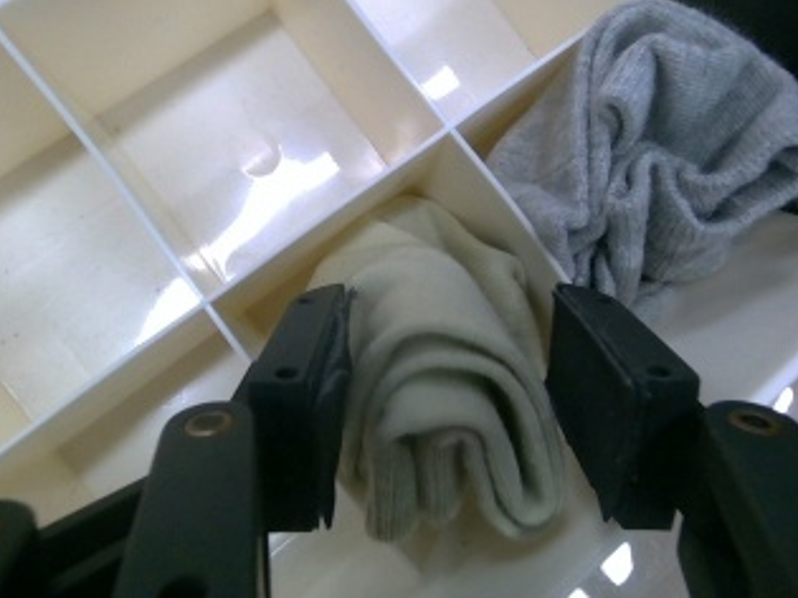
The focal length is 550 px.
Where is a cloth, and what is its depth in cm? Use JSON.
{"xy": [659, 148], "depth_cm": 11.0}
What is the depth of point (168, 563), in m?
0.045
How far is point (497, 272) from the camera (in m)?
0.110
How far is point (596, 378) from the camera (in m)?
0.075
